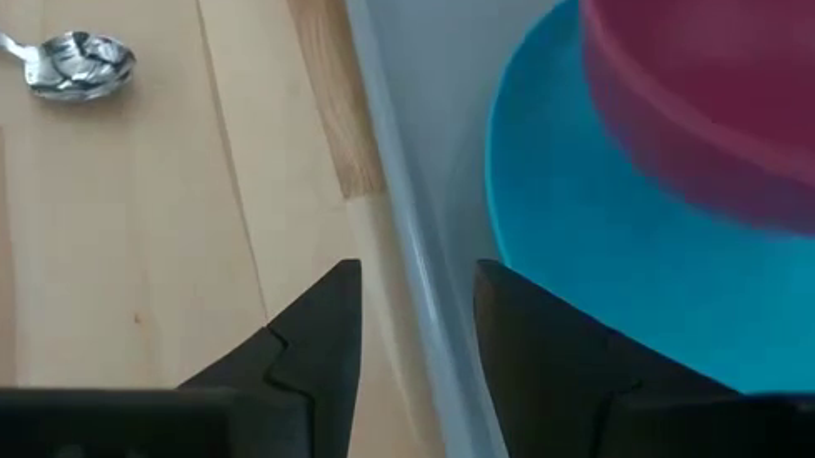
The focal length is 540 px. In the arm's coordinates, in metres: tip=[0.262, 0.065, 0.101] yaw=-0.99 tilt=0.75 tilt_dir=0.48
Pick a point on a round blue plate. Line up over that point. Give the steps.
Round blue plate: at (762, 305)
Going straight down, the gripper lands at: (365, 345)
Offset right in the picture ≈ 0.170 m
Offset up in the picture ≈ 0.016 m
Picture right, in the arm's axes = (cos(yaw), sin(yaw)) = (cos(-0.99), sin(-0.99)) = (0.549, -0.836)
Picture up, in the arm's axes = (-sin(yaw), cos(yaw)) = (0.836, 0.549)
Move = offset right * picture right + offset up * picture up = 0.170 * (0.549, -0.836) + 0.016 * (0.836, 0.549) = (0.107, -0.133) m
Goal = tip + move = (0.262, 0.065) + (0.107, -0.133) = (0.369, -0.068) m
Distance to move = sqrt(0.107^2 + (-0.133)^2) = 0.171 m
Lined up to begin with (within 0.02 m)? 0.171 >= 0.02, so no
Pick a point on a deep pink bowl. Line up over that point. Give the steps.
Deep pink bowl: at (740, 10)
Going straight down, the gripper lands at: (365, 345)
Offset right in the picture ≈ 0.139 m
Offset up in the picture ≈ 0.119 m
Picture right, in the arm's axes = (cos(yaw), sin(yaw)) = (cos(-0.99), sin(-0.99)) = (0.549, -0.836)
Picture up, in the arm's axes = (-sin(yaw), cos(yaw)) = (0.836, 0.549)
Move = offset right * picture right + offset up * picture up = 0.139 * (0.549, -0.836) + 0.119 * (0.836, 0.549) = (0.176, -0.051) m
Goal = tip + move = (0.262, 0.065) + (0.176, -0.051) = (0.438, 0.014) m
Distance to move = sqrt(0.176^2 + (-0.051)^2) = 0.183 m
Lined up to begin with (within 0.02 m)? 0.183 >= 0.02, so no
